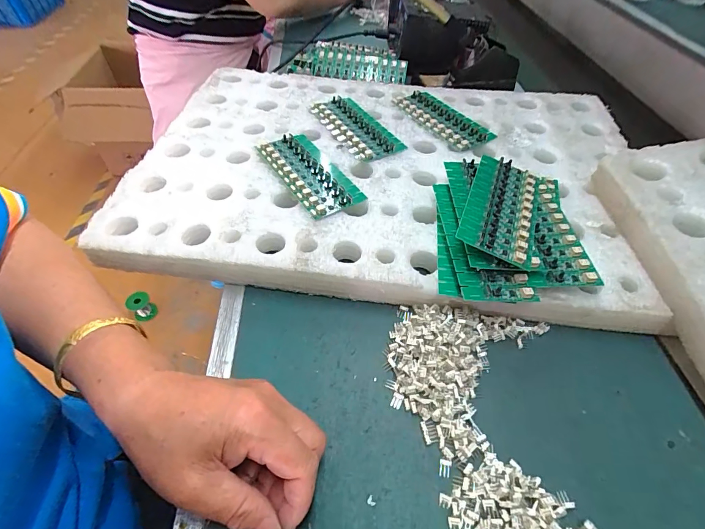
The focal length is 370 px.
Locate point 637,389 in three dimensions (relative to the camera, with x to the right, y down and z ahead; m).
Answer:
(0.226, 0.099, 0.291)

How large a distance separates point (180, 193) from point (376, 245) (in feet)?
0.678

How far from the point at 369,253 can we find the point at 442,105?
0.959 feet

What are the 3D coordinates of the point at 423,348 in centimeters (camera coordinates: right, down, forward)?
(5.8, 6.8, 29.6)

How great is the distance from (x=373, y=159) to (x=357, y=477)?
1.037 feet

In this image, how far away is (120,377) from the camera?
0.712 ft

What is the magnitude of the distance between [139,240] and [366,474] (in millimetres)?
271

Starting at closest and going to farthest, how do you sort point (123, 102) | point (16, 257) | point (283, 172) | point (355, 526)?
point (355, 526)
point (16, 257)
point (283, 172)
point (123, 102)

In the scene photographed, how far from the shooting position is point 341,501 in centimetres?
23.6

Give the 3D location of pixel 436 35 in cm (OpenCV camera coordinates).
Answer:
(13.5, -36.8, 58.8)

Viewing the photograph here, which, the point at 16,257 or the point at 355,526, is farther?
the point at 16,257

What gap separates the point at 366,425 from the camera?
26.7 cm

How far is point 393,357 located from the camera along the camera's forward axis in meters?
0.298

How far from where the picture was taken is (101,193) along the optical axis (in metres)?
1.694

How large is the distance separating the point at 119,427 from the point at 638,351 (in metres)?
0.389

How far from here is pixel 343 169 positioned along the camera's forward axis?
1.352ft

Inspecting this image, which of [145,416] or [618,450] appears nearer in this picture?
[145,416]

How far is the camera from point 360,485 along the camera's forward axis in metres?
0.242

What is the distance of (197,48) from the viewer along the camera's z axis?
0.791m

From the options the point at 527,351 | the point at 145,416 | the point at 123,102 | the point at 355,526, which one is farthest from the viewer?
the point at 123,102

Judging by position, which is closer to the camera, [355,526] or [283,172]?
[355,526]

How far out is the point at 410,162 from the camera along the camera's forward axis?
424 millimetres

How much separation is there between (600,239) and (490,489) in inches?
9.81
